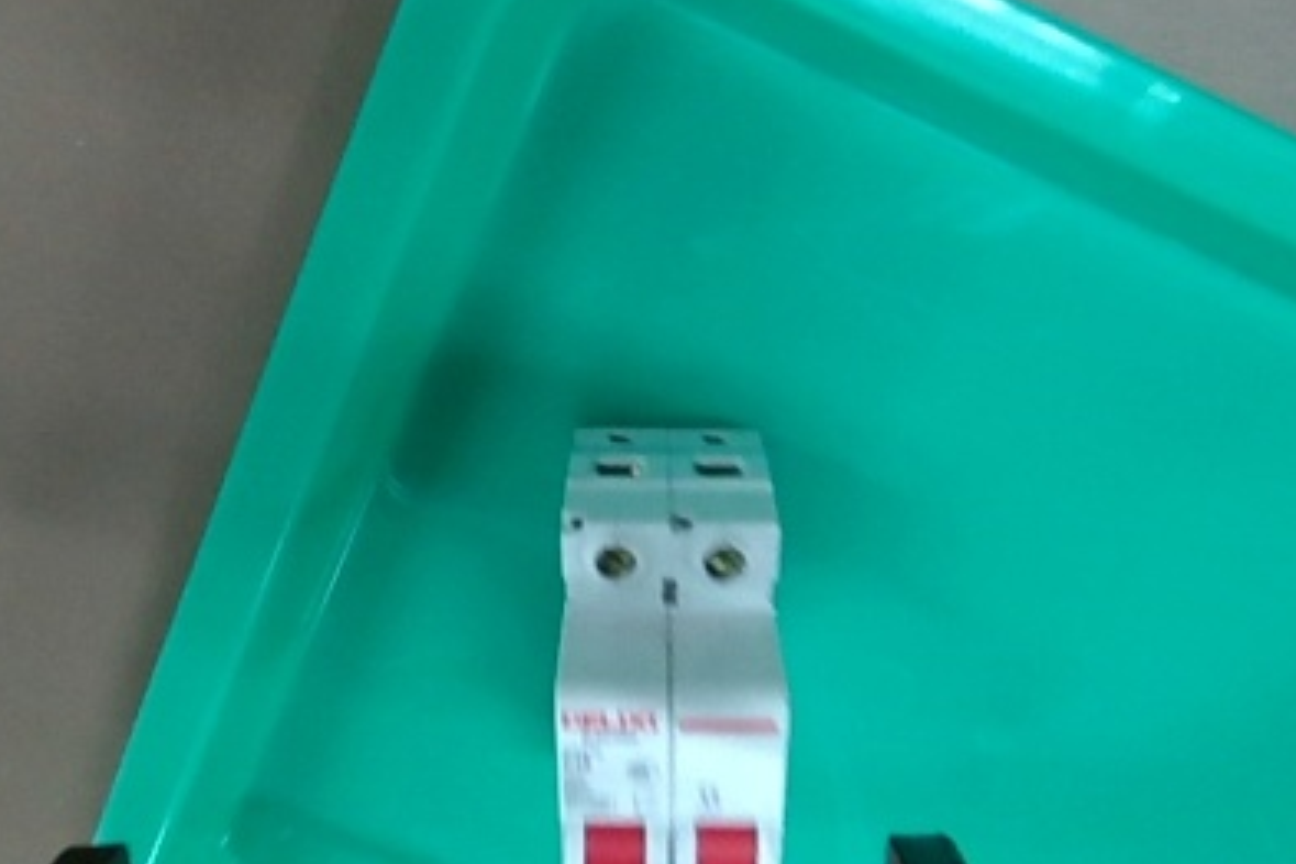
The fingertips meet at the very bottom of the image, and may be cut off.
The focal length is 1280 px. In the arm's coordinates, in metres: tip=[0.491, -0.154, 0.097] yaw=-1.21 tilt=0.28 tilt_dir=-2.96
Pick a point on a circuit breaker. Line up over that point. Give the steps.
Circuit breaker: pixel (671, 684)
Where the gripper would land: (557, 518)
Gap right in the image ≈ 0.021 m
Gap up in the image ≈ 0.006 m, after correcting for the viewing angle (in raw pixels, the point is below the landing spot)
Image right, in the arm's axes = (cos(yaw), sin(yaw)) = (cos(-1.21), sin(-1.21)) = (0.353, -0.936)
Image up, in the arm's axes = (-sin(yaw), cos(yaw)) = (0.936, 0.353)
Move = gap right · image right + gap up · image up = 0.021 · (0.353, -0.936) + 0.006 · (0.936, 0.353) = (0.013, -0.018) m
Goal = tip + move = (0.491, -0.154) + (0.013, -0.018) = (0.504, -0.172) m
Distance to move = √(0.013² + (-0.018)²) = 0.022 m
Lined up to begin with (within 0.02 m)? 0.022 ≥ 0.02, so no
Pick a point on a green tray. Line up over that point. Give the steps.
Green tray: pixel (1182, 427)
Where the gripper would land: (557, 518)
Gap right in the image ≈ 0.118 m
Gap up in the image ≈ 0.021 m
Image right, in the arm's axes = (cos(yaw), sin(yaw)) = (cos(-1.21), sin(-1.21)) = (0.353, -0.936)
Image up, in the arm's axes = (-sin(yaw), cos(yaw)) = (0.936, 0.353)
Move = gap right · image right + gap up · image up = 0.118 · (0.353, -0.936) + 0.021 · (0.936, 0.353) = (0.061, -0.103) m
Goal = tip + move = (0.491, -0.154) + (0.061, -0.103) = (0.552, -0.257) m
Distance to move = √(0.061² + (-0.103)²) = 0.120 m
Lined up to begin with (within 0.02 m)? 0.120 ≥ 0.02, so no
